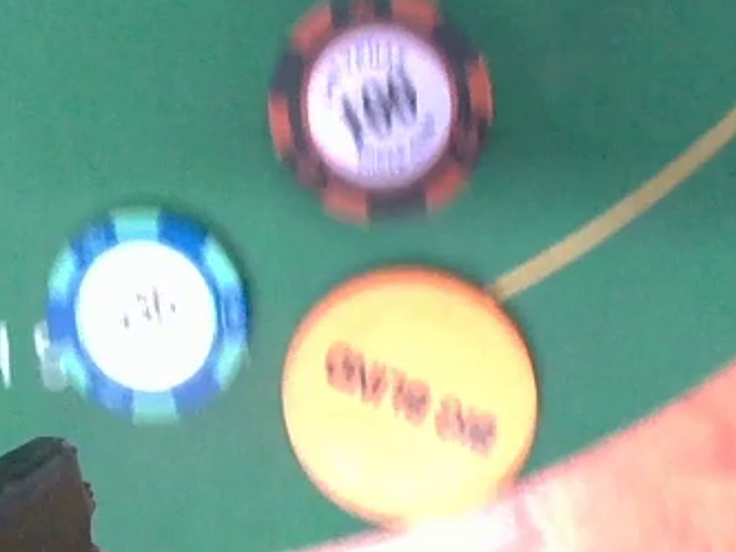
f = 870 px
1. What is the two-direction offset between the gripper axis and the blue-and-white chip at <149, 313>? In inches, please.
2.4 left / 0.8 down
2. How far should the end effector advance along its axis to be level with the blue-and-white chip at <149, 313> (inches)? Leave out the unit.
2.7
